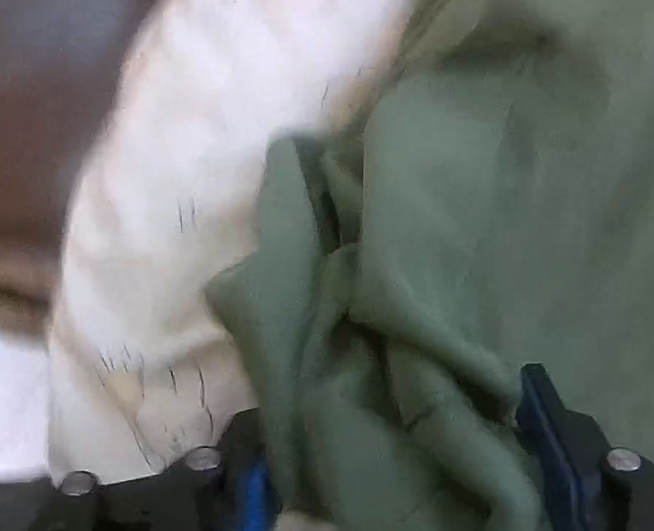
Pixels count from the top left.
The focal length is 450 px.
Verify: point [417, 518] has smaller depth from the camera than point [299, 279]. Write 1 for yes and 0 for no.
1
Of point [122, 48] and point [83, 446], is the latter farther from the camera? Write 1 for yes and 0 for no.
0
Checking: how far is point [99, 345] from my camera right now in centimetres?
16.5 centimetres
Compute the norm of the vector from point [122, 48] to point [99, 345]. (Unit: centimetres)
19.0 centimetres
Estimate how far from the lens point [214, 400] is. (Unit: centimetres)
15.6 centimetres
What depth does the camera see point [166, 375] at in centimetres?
15.9 centimetres
